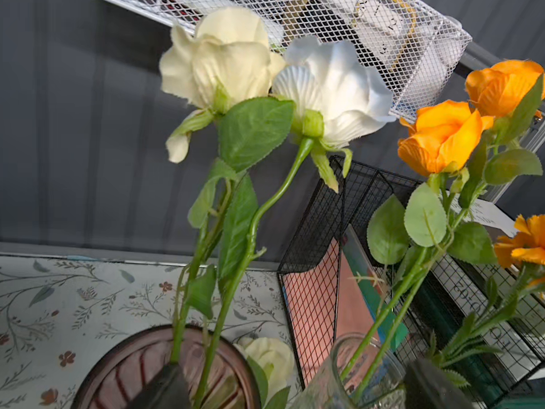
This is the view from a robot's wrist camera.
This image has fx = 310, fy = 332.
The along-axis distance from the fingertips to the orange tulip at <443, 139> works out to 18.1cm.
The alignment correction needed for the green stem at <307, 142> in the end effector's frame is 1.0cm to the right and 3.0cm up.
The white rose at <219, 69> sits 17.7cm from the camera.
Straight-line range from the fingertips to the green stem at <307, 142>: 13.5cm.
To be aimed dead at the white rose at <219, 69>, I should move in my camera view up.
